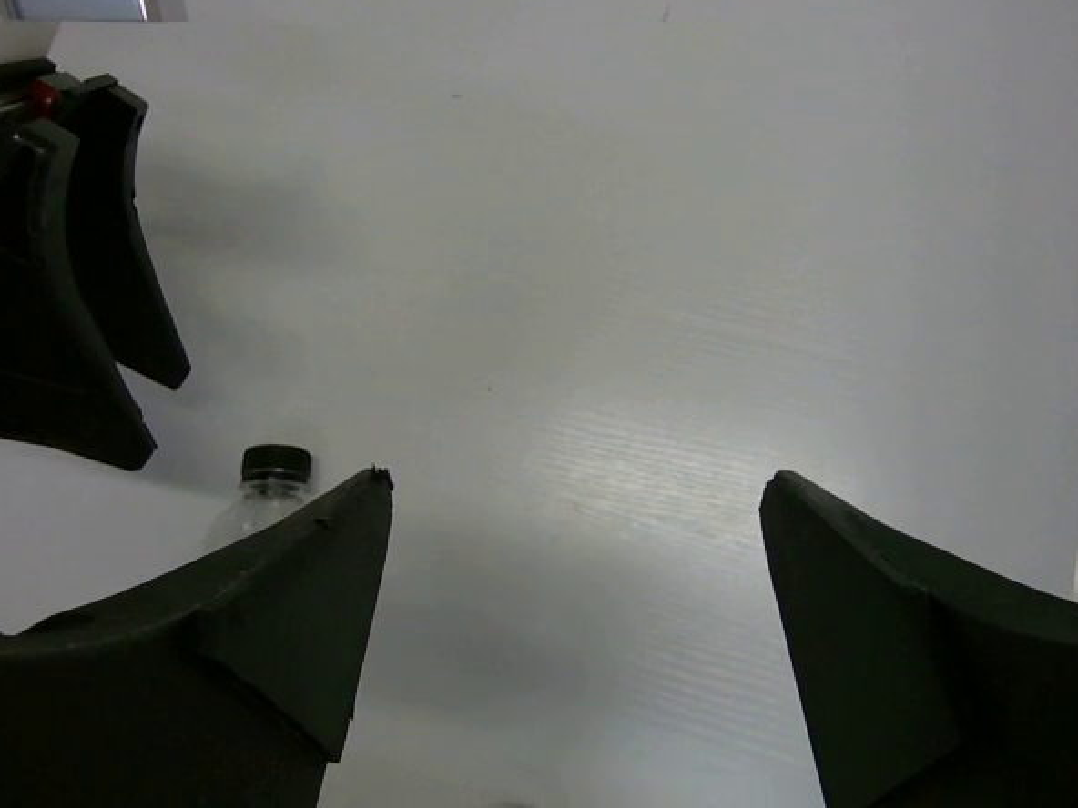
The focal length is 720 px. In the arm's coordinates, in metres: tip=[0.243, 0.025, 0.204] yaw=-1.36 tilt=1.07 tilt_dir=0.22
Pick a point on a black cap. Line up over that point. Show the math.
Black cap: pixel (266, 461)
Where the gripper would land: (593, 516)
Offset right in the picture ≈ -0.153 m
Offset up in the picture ≈ 0.026 m
Picture right, in the arm's axes = (cos(yaw), sin(yaw)) = (cos(-1.36), sin(-1.36)) = (0.209, -0.978)
Picture up, in the arm's axes = (-sin(yaw), cos(yaw)) = (0.978, 0.209)
Move = offset right × picture right + offset up × picture up = -0.153 × (0.209, -0.978) + 0.026 × (0.978, 0.209) = (-0.007, 0.155) m
New position = tip + move = (0.243, 0.025) + (-0.007, 0.155) = (0.236, 0.180) m
Distance to move = √((-0.007)² + 0.155²) = 0.155 m
Lined up to begin with (within 0.02 m)? 0.155 ≥ 0.02, so no
